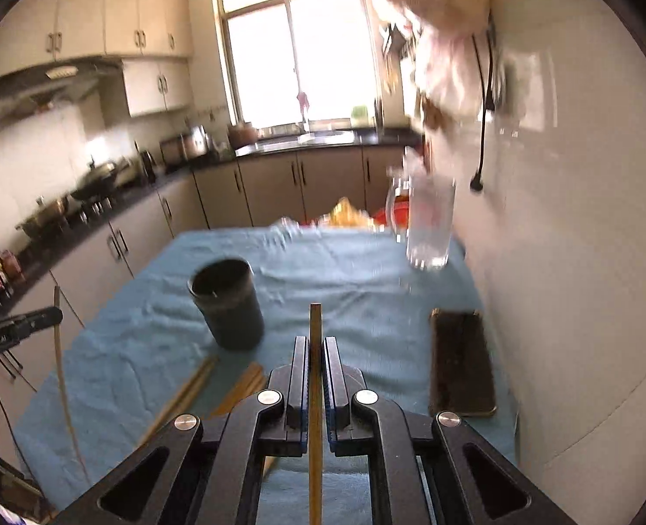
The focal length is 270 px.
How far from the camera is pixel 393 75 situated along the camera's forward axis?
1.400 m

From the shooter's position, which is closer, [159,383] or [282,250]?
[159,383]

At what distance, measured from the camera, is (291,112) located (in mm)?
1900

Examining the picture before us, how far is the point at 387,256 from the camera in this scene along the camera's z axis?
19.68 inches

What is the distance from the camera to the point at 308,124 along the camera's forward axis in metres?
1.765

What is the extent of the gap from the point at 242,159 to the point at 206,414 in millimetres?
1519

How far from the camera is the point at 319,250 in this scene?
0.541 m

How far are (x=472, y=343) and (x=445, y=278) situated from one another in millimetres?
154

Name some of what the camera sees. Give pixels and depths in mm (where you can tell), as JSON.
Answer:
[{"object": "glass mug", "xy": [429, 226]}, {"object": "dark flat case", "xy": [461, 361], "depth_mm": 275}]

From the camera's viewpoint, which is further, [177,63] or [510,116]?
[177,63]

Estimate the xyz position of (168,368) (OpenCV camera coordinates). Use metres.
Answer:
(-0.217, 0.148, 0.308)

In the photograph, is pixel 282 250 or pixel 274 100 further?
pixel 274 100

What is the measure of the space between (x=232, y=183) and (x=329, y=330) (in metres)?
1.486

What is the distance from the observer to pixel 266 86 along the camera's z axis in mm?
1789

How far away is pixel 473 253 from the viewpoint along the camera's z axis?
679mm

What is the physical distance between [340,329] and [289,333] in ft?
0.231

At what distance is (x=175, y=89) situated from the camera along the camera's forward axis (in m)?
1.526

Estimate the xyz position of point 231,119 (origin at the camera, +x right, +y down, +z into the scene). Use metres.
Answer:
(-0.731, -1.179, 1.862)
